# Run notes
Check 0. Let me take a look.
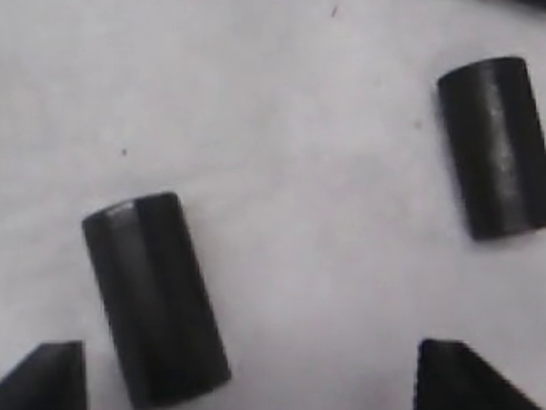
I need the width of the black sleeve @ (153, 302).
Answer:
1.8 cm
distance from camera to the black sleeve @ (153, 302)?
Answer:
13.2 cm
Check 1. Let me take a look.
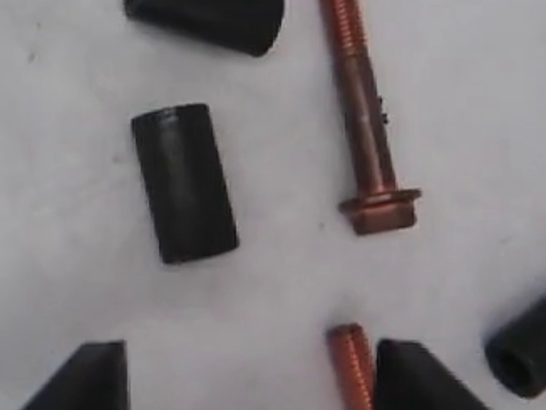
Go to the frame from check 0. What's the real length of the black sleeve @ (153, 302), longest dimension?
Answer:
3.3 cm
